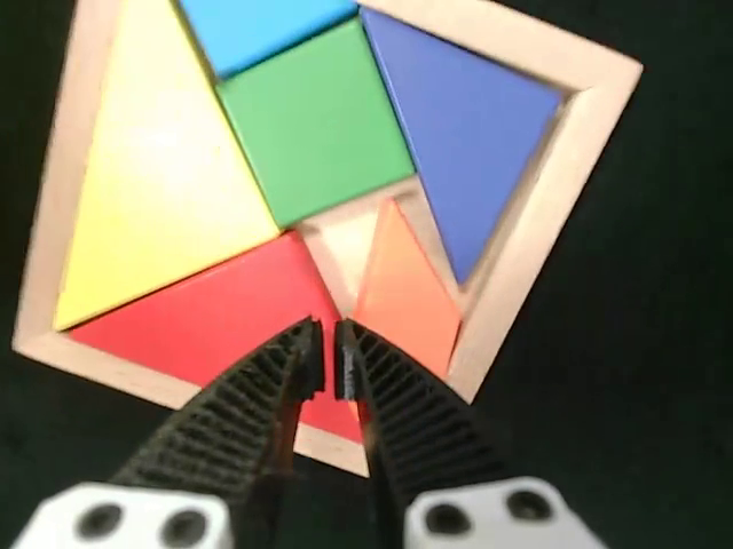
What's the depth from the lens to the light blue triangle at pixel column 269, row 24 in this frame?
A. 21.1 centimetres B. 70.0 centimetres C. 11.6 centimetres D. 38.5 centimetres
C.
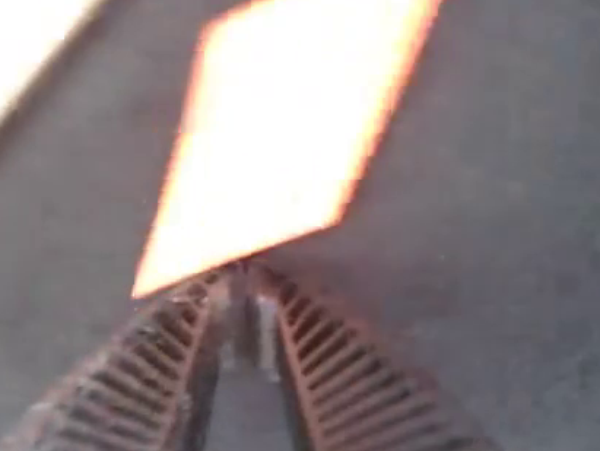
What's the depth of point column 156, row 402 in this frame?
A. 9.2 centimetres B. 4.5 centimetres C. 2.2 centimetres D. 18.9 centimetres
A.
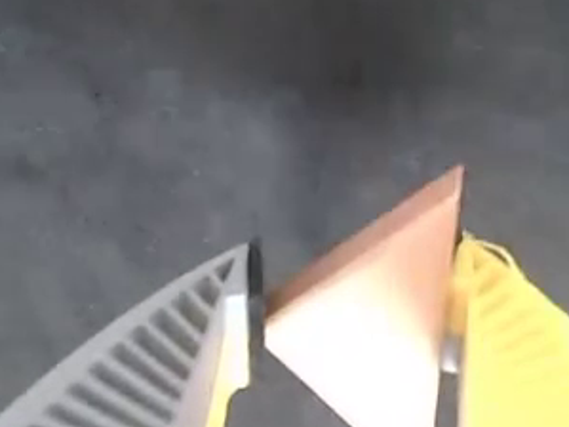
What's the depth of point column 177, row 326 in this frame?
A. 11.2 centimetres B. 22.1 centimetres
A.
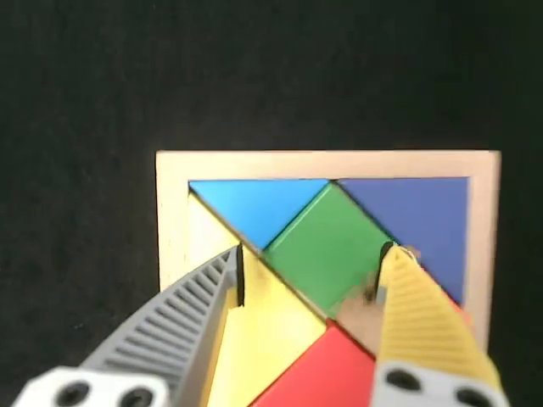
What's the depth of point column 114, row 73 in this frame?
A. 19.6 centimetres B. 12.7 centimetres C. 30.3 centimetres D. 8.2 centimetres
B.
